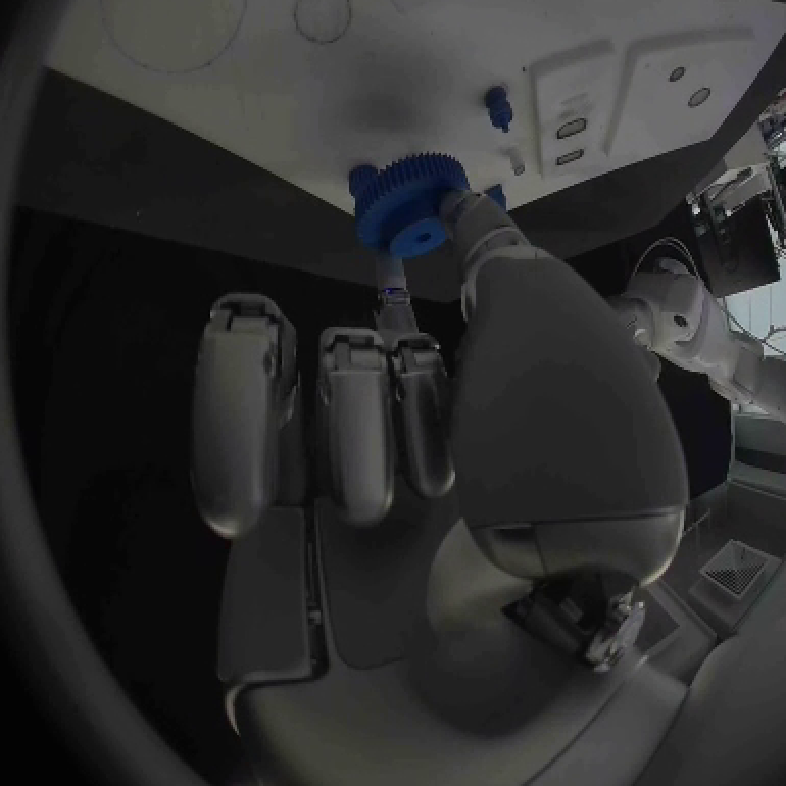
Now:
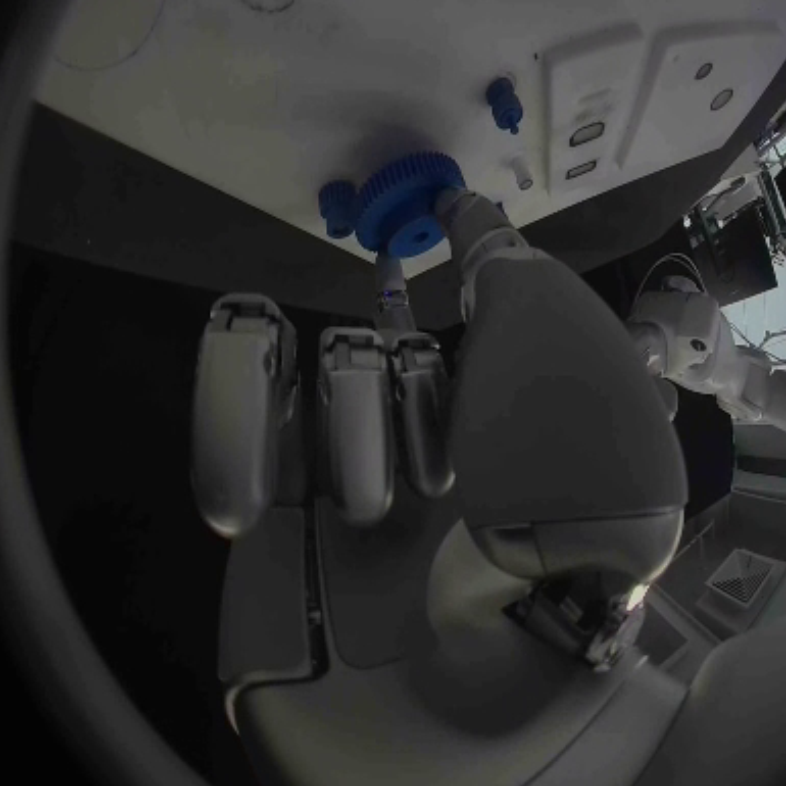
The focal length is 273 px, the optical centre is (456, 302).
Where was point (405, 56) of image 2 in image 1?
[420, 73]
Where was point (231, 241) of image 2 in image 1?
[268, 215]
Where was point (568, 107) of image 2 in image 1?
[553, 107]
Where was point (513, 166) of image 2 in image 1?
[509, 154]
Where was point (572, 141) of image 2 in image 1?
[559, 134]
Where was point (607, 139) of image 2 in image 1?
[590, 133]
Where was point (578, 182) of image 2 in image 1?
[569, 168]
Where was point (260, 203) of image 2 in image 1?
[298, 182]
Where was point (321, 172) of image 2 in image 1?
[351, 159]
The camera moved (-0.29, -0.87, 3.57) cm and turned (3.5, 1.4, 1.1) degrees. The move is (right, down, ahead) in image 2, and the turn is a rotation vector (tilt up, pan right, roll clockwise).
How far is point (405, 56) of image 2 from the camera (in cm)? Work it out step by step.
Match in image 1: (420, 73)
Lens distortion: too large to triangulate
Depth ~ 8.8 cm
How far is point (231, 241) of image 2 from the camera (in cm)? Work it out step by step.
Match in image 1: (268, 215)
Lens distortion: too large to triangulate
Depth ~ 14.2 cm
